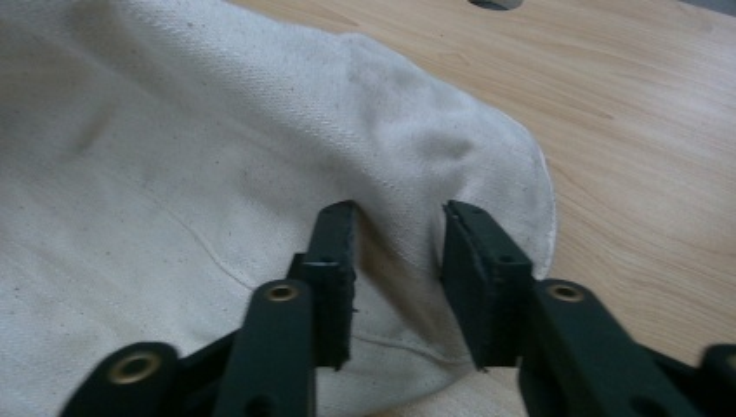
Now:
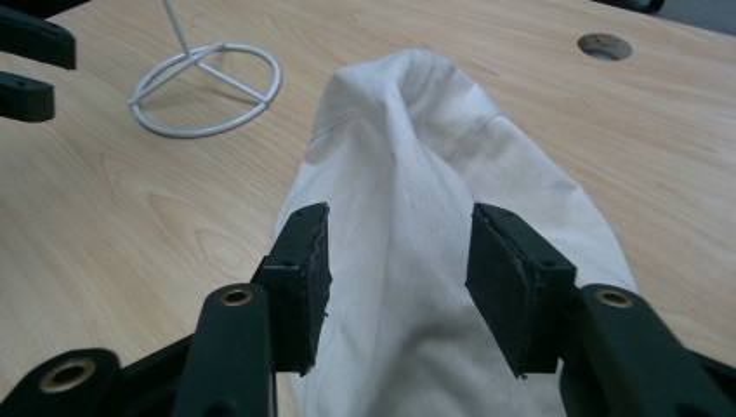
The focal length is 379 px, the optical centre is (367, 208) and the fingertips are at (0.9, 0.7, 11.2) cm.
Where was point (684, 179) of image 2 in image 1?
[575, 154]
